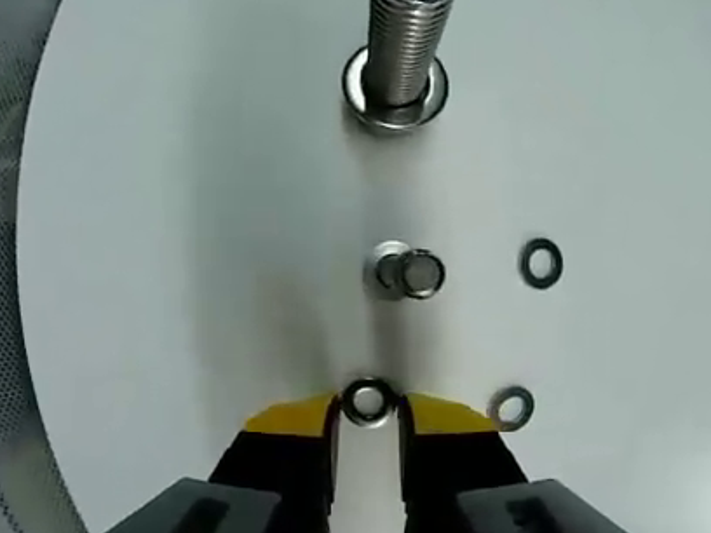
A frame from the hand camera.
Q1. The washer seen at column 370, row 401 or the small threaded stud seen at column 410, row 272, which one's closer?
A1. the small threaded stud

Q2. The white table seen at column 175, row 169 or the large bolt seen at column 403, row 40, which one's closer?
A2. the large bolt

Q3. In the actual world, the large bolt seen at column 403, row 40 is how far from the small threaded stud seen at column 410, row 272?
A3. 57 mm

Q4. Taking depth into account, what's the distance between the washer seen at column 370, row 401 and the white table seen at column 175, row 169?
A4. 116 mm

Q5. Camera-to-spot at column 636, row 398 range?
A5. 127 mm

